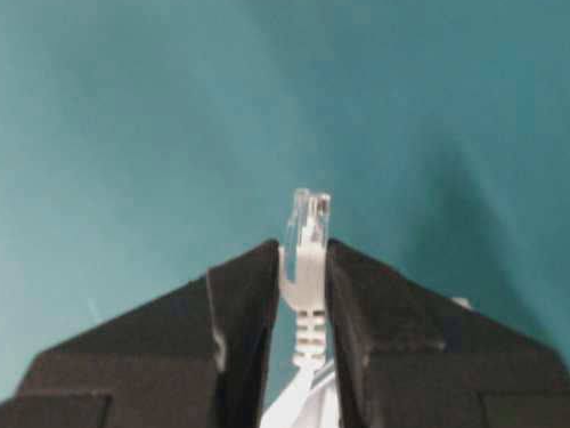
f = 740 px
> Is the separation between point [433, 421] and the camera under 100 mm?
yes
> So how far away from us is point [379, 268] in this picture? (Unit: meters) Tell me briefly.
Relative to the camera, point [379, 268] sits at a depth of 0.126 m.
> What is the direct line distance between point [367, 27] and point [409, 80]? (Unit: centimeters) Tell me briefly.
Between point [367, 27] and point [409, 80], the distance is 2.1 cm.
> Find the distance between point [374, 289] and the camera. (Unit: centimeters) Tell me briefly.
The z-distance from the camera to point [374, 289] is 11.5 cm.
